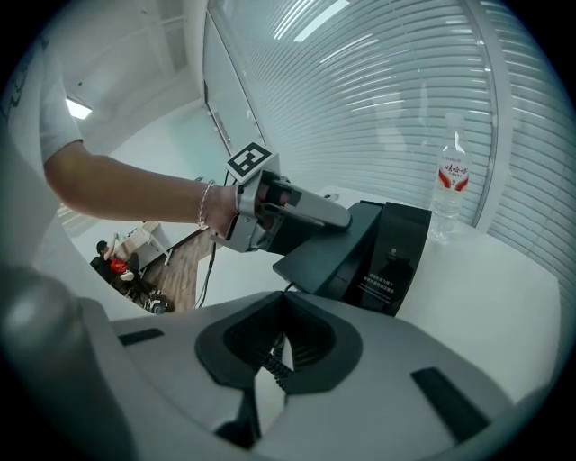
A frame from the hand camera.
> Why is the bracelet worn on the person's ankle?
It's on their wrist, not their ankle.
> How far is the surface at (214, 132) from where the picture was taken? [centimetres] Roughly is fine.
From where the picture was taken, the surface at (214, 132) is about 205 cm away.
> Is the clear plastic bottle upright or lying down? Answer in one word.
Upright
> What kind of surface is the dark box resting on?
It is resting on a plain white tabletop.
